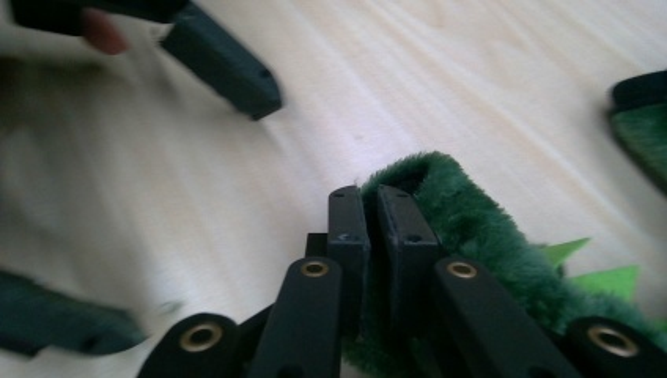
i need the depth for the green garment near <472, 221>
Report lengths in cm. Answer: 8.8 centimeters
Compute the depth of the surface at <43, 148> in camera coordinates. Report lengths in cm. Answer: 13.1 centimeters
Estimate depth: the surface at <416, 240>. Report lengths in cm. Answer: 7.3 centimeters
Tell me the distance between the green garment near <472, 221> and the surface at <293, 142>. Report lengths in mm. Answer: 71 millimeters
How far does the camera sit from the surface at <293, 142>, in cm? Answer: 13.1 centimeters
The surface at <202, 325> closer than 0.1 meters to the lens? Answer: yes
